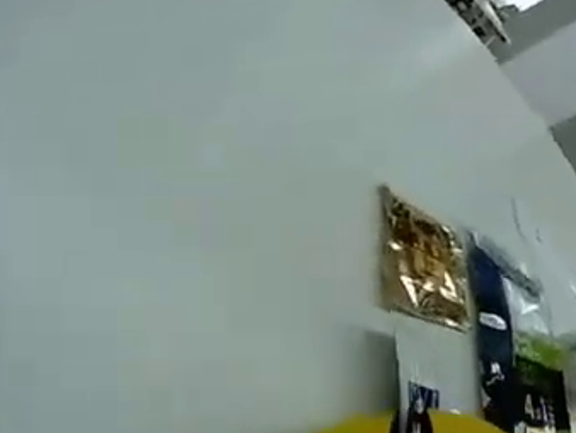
When point (285, 271) and point (443, 159) are compared by distance to the camera, the closer is point (285, 271).
When point (239, 50) and point (234, 133) are compared by distance to the camera, the closer is point (234, 133).
When point (246, 145) and point (564, 179) are compared by distance to the camera, the closer is point (246, 145).
